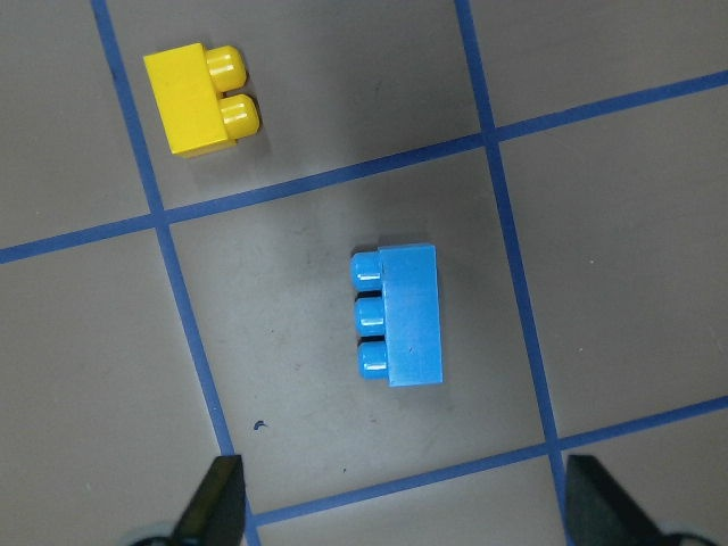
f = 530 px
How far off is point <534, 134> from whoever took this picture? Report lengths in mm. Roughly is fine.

373 mm.

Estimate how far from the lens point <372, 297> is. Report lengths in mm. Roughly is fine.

379 mm.

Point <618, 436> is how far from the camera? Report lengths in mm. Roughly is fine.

406 mm.

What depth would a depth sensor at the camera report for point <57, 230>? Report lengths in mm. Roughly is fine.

370 mm.

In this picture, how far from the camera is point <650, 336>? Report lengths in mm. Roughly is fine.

396 mm.

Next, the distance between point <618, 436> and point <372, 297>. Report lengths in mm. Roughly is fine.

220 mm.

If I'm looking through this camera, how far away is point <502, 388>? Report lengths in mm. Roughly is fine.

397 mm.

